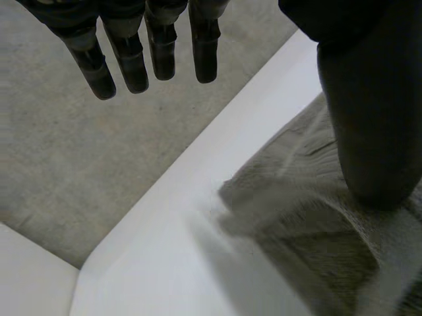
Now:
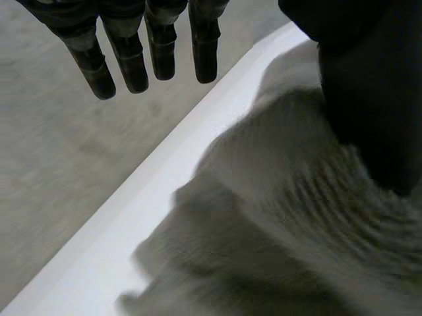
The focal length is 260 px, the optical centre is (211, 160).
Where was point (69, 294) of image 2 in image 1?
[252, 135]
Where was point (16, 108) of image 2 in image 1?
out of view
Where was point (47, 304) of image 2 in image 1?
[226, 148]
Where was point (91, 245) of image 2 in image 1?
[253, 108]
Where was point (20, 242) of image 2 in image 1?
[179, 113]
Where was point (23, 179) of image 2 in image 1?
[180, 55]
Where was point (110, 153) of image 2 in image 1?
[249, 38]
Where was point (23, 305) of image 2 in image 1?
[193, 158]
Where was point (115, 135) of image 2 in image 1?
[255, 19]
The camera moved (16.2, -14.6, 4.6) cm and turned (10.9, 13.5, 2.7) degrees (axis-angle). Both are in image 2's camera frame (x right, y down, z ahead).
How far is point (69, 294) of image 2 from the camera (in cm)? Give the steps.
Match in image 1: (252, 135)
Lens distortion: small
Corrected for the turn = (252, 135) rotated by (-10.9, -13.5, -2.7) degrees = (190, 184)
Parallax in x = 190 - 69 = 121 px
Pixels from centre = 190 - 211 = -21 px
Depth = (focal length × move right - pixels from centre × move ahead) / parallax = (260 × 16.2 - (-21) × 4.6) / 121 = (4212 - (-96.6)) / 121 = 4308.6 / 121 = 35.6 cm
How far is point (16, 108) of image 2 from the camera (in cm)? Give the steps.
Match in image 1: out of view, so can't triangulate
Depth ≈ 49.5 cm
